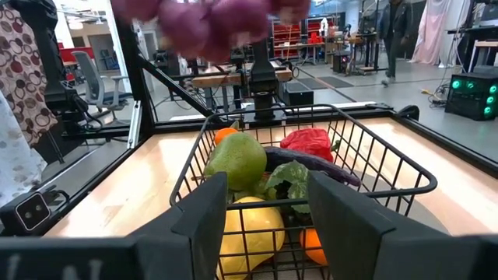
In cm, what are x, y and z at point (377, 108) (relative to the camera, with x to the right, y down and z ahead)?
(40.3, -9.8, 76.4)

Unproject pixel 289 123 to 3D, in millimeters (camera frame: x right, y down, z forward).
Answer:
(126, -51, 760)

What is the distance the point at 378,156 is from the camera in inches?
19.79

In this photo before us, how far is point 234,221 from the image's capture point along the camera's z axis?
0.256 meters

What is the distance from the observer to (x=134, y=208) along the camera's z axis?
0.424 meters

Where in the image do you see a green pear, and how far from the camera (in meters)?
[235,160], 0.307 meters

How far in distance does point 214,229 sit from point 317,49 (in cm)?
591.2

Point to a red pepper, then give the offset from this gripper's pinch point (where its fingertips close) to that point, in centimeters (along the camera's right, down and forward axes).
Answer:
[308, 141], offset (8.0, -1.6, 26.6)

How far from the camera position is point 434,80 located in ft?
15.474

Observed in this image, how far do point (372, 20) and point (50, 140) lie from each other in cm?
598.5

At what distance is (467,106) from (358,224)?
14.006 ft

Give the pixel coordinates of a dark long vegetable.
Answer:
(311, 165)

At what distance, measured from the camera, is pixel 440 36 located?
4.856 m

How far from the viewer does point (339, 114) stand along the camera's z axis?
2.503ft

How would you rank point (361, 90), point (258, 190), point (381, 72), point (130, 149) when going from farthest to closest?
point (381, 72) > point (361, 90) > point (130, 149) > point (258, 190)

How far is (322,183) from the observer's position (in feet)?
0.306

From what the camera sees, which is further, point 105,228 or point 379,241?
point 105,228

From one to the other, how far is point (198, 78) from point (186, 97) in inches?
60.43

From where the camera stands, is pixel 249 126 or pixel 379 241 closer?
pixel 379 241

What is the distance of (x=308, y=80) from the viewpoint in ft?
18.362
